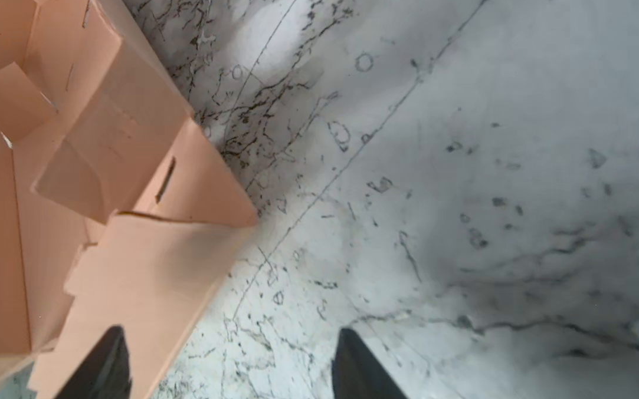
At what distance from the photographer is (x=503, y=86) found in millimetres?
108

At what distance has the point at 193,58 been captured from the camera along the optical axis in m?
0.166

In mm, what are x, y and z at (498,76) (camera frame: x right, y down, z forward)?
(44, -30, 108)

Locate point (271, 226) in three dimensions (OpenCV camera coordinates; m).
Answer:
(-0.019, 0.009, 0.154)

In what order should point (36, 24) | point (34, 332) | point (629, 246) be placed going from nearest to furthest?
point (629, 246) < point (34, 332) < point (36, 24)

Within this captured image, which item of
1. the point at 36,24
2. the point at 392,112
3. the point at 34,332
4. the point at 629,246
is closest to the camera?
the point at 629,246

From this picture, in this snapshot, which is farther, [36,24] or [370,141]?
[36,24]

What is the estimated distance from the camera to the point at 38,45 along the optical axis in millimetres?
216

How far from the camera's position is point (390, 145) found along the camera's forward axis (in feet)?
0.411

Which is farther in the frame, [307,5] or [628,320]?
[307,5]

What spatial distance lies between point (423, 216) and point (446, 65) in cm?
4.0

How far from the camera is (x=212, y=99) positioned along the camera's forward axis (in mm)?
163

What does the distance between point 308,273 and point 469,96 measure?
0.246ft

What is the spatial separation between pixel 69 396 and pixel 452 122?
0.349 feet

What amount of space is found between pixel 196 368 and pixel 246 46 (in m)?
0.139

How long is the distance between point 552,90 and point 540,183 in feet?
0.068

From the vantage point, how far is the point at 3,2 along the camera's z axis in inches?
7.84

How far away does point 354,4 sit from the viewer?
124 mm

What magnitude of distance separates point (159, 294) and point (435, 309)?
9.0 cm

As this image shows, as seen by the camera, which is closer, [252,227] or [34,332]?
[252,227]

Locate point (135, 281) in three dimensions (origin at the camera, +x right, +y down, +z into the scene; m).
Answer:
(-0.062, 0.026, 0.130)

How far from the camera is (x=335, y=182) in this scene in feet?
0.449

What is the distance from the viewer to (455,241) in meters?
0.121
